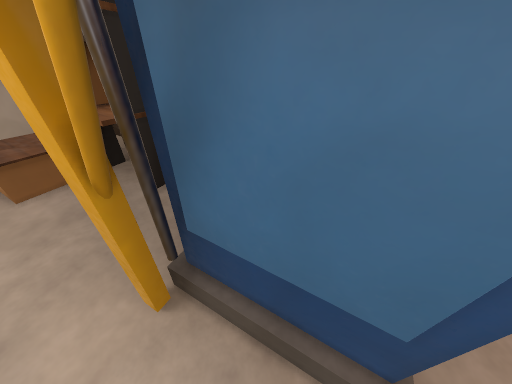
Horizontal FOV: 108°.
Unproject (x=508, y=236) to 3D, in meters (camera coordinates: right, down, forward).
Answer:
(0.342, 0.060, 0.253)

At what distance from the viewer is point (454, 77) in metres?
0.205

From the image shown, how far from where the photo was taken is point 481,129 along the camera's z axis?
0.215m

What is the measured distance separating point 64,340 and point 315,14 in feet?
4.697

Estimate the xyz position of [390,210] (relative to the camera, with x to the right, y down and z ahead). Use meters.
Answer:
(0.223, 0.031, 0.309)

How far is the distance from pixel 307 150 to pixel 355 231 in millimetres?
184

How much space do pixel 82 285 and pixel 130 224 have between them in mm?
802

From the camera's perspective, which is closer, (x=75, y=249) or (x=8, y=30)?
(x=8, y=30)

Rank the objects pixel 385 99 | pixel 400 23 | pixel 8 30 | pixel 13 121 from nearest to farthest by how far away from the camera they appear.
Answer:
1. pixel 400 23
2. pixel 385 99
3. pixel 8 30
4. pixel 13 121

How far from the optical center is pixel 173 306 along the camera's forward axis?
3.214 ft

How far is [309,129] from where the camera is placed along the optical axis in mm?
305

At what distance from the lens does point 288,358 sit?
811 millimetres

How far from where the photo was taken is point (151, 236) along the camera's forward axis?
133.7 centimetres

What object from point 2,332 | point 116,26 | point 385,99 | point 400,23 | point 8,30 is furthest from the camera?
point 116,26

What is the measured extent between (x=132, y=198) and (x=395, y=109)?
1.917m

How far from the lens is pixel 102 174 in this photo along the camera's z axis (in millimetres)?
465

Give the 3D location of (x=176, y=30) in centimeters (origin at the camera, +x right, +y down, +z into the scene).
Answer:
(-13.9, -28.2, 32.6)

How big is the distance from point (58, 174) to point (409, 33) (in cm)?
246.2

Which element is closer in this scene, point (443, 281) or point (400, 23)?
point (400, 23)

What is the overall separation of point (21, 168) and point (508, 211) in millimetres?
2527

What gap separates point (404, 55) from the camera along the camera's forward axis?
0.703ft

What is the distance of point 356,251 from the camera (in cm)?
38.3
